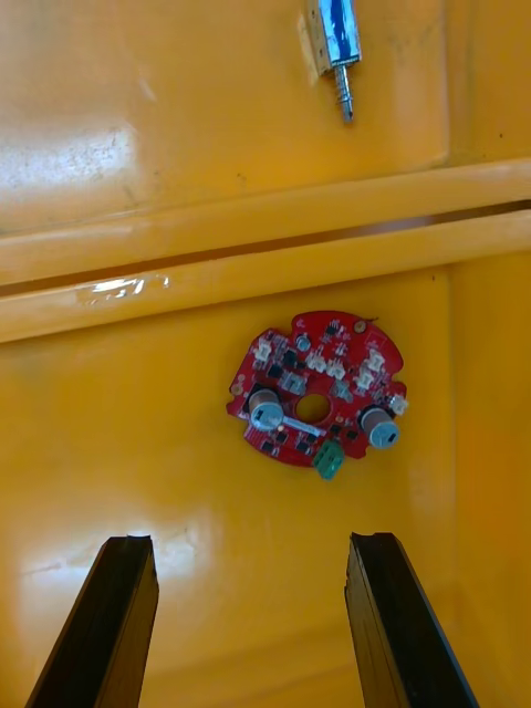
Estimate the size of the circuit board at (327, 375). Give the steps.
Actual size ≈ 9.1 cm
Endpoints: (294, 465), (351, 313)
Apparent size = √((351 - 294)² + (465 - 313)²) = 162 px
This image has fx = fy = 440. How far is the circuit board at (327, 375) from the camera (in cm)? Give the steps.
Depth = focal length · actual size / apparent size = 440 · 9.1 / 162 = 24.7 cm
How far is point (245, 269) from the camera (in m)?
0.153
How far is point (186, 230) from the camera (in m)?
0.146
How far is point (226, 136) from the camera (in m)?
0.200
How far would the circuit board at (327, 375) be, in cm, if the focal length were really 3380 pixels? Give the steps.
Depth = focal length · actual size / apparent size = 3380 · 9.1 / 162 = 189.9 cm
